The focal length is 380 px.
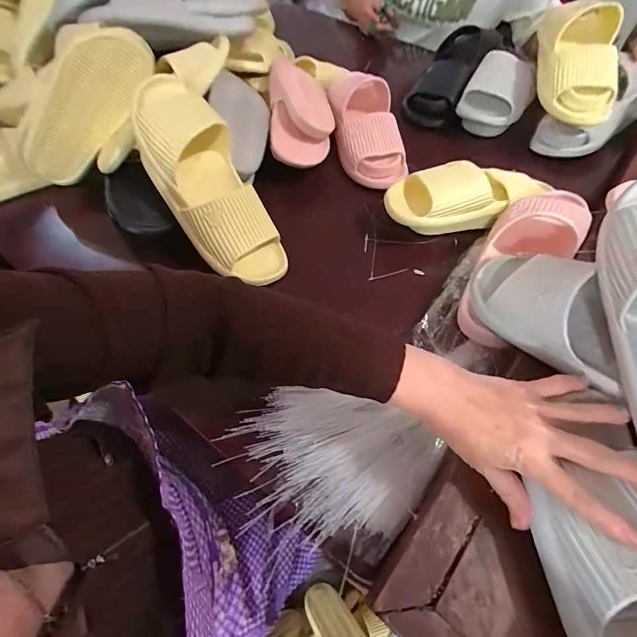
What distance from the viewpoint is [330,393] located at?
44.2cm

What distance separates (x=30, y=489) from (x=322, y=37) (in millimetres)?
1131

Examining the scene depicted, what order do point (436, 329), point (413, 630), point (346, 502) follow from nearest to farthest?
point (413, 630) → point (346, 502) → point (436, 329)

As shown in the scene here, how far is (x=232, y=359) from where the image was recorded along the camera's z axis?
0.348 meters

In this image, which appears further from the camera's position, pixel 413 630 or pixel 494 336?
pixel 494 336

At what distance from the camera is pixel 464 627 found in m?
0.283

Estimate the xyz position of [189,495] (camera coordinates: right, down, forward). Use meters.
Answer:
(-0.160, 0.219, 0.470)

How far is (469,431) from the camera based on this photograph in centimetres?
29.9

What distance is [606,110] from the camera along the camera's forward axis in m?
0.615

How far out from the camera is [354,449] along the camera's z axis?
1.307 ft

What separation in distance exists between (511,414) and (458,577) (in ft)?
0.441

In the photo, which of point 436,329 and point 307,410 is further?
point 436,329

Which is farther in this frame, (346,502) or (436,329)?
(436,329)

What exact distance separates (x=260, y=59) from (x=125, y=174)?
0.365 m

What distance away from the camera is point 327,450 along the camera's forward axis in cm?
40.1

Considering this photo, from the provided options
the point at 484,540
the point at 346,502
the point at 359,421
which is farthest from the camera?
the point at 359,421

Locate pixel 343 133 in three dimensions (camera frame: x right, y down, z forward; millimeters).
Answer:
(43, -320, 657)

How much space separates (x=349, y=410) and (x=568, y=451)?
0.688ft

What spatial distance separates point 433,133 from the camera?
0.746 metres

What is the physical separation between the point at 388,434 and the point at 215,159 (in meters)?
0.422

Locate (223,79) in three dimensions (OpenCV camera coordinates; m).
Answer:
(-0.161, -0.404, 0.644)

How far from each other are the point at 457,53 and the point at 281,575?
0.985 metres

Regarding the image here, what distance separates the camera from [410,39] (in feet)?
3.295
